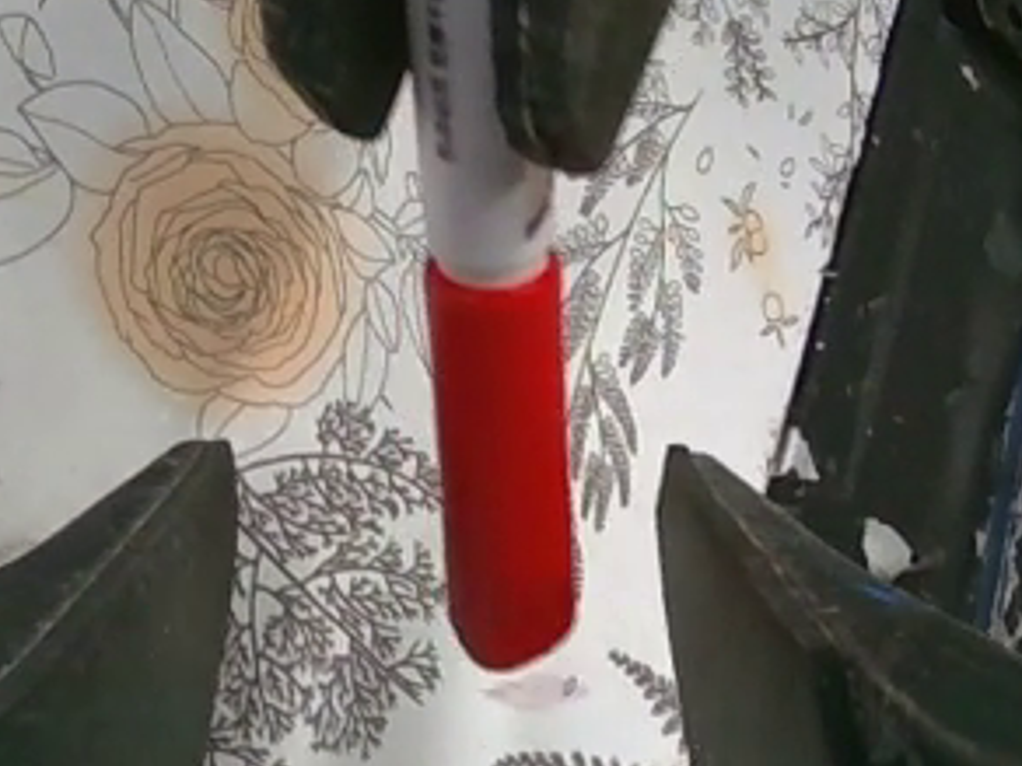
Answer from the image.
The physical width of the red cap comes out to 1.0 cm.
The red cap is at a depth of 10.6 cm.
